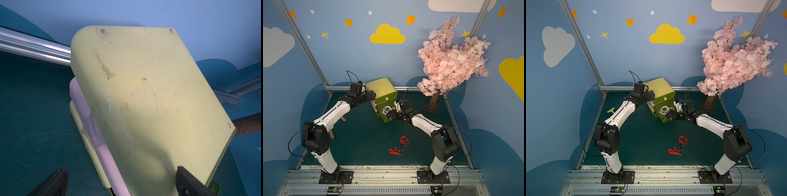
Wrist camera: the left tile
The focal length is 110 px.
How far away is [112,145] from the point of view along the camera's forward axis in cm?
10.2

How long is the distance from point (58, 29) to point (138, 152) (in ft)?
1.017

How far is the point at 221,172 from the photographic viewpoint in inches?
18.33

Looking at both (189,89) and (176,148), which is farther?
(189,89)

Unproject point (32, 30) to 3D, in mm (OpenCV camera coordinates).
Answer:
(-230, -148, 248)

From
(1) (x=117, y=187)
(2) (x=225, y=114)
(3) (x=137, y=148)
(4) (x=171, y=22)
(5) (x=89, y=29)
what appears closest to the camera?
(3) (x=137, y=148)

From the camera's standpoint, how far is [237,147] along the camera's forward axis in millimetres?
555

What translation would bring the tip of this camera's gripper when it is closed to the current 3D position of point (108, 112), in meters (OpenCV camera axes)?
(-0.014, -0.042, 0.008)

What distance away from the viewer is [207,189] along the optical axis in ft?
0.221

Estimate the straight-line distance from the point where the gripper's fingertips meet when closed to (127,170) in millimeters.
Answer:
7

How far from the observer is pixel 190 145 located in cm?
12.2

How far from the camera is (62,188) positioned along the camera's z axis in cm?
7.8

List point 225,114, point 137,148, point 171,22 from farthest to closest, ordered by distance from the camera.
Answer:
point 171,22, point 225,114, point 137,148

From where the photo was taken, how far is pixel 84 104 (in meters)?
0.162

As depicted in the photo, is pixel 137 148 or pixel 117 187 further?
pixel 117 187

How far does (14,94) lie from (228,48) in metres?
0.623

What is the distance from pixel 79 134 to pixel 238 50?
0.558m

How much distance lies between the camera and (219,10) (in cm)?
27.8

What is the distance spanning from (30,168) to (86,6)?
33.4 cm

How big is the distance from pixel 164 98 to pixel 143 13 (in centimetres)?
21.8

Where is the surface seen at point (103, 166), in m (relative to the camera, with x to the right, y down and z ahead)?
(-0.042, 0.098, 0.162)

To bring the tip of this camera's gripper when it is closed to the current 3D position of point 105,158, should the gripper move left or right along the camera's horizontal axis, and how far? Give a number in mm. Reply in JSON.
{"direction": "left", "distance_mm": 30}

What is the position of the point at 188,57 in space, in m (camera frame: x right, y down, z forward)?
(0.097, -0.062, 0.194)

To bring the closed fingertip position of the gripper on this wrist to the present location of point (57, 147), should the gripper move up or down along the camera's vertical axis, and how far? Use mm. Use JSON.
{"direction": "down", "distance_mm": 54}

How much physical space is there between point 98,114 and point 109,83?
0.030 m

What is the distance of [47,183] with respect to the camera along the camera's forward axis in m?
0.066

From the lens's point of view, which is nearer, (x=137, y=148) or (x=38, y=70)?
(x=137, y=148)
